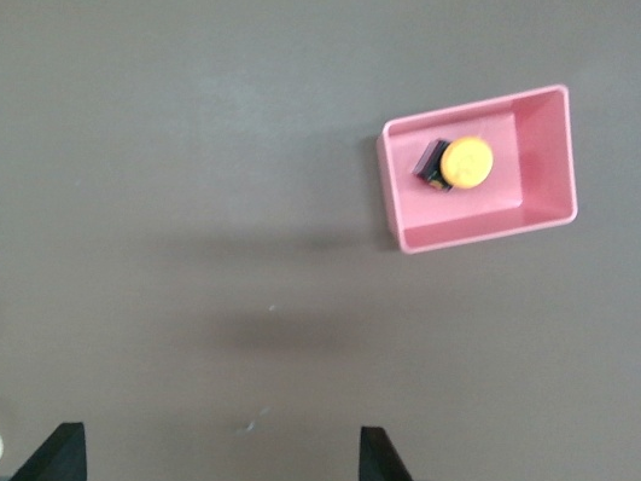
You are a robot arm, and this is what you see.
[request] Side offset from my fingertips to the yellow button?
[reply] 6.9 inches right
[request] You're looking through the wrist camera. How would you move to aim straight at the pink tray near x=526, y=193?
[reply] 10.5 inches right / 3.8 inches up
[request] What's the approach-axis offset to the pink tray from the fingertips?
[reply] Approx. 11.2 inches
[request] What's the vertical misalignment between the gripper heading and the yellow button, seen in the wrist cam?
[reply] 4.8 inches up
